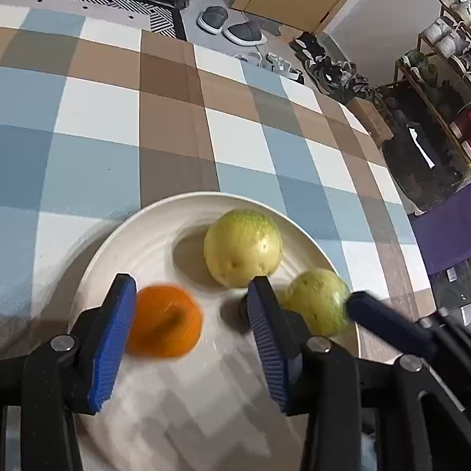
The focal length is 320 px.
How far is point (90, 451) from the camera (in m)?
0.120
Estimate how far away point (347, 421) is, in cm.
5.1
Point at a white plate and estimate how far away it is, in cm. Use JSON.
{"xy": [194, 427], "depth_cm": 14.6}
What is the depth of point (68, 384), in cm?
6.7
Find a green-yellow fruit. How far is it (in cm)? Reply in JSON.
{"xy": [243, 243], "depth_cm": 17.0}
